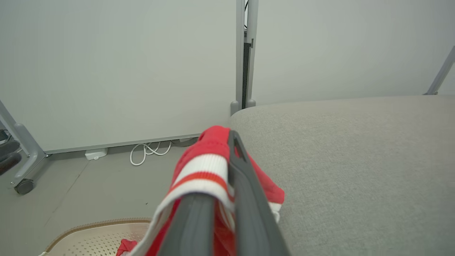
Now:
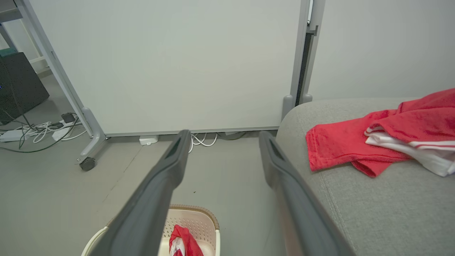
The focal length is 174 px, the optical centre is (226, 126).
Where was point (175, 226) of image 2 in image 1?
[122, 240]
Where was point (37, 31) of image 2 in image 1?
out of view
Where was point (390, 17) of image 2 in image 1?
[313, 31]
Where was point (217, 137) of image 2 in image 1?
[170, 145]
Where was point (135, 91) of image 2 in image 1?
[75, 103]
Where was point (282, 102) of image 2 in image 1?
[230, 108]
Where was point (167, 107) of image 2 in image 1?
[114, 118]
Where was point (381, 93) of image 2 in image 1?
[313, 96]
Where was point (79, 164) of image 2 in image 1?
[14, 187]
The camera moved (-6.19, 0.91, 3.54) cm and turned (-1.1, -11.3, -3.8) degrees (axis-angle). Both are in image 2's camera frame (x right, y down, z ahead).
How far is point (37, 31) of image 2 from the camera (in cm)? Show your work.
Match in image 1: out of view, so can't triangulate
Depth ≈ 62.7 cm
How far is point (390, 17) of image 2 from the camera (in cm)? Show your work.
Match in image 1: (313, 31)
Lens distortion: too large to triangulate
Depth ≈ 54.0 cm
